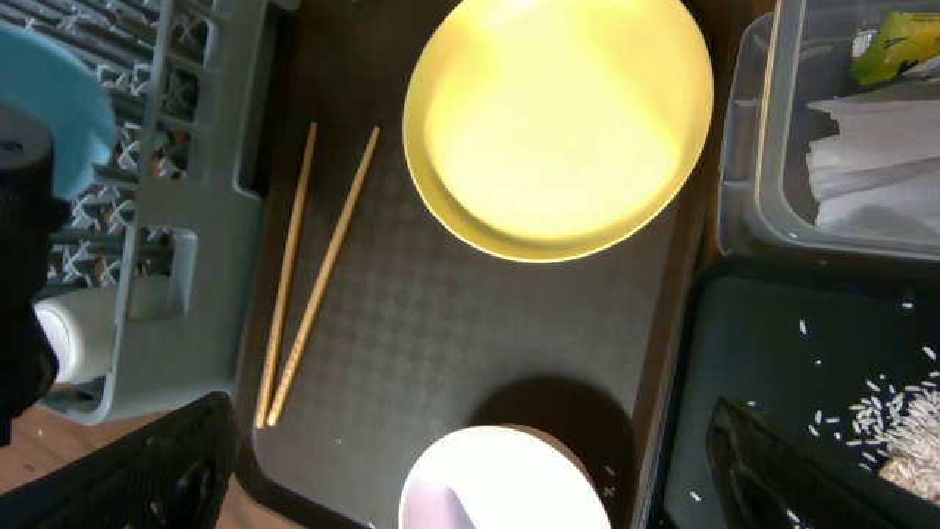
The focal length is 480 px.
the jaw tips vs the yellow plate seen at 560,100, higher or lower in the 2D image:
Lower.
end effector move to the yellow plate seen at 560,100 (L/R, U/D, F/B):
Right by 5.8 cm, up by 3.9 cm, forward by 24.4 cm.
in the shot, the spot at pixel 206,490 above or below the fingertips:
Below.
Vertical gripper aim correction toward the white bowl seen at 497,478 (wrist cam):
Down.
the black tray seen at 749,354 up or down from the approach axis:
Down.
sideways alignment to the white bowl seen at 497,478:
Right by 1.9 cm.
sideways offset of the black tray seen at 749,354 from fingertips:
Right by 15.3 cm.
